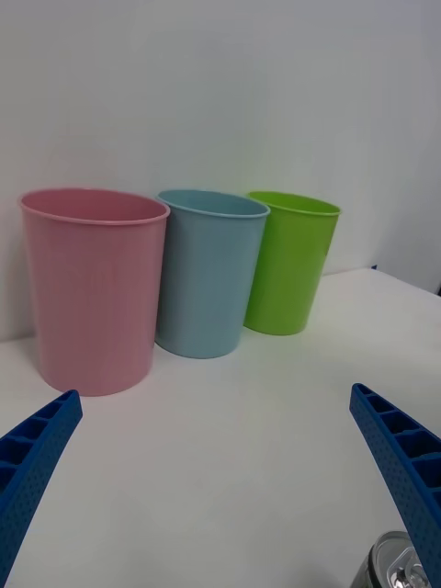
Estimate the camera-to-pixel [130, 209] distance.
48.9 cm.
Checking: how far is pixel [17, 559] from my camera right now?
28.0 cm.
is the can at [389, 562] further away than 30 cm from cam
No.
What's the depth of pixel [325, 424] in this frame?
45.8 cm.
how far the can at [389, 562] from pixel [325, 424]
24.5 cm.
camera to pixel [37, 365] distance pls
48.4 cm.
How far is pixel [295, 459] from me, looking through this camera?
40.1 cm.
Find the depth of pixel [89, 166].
48.8 cm.
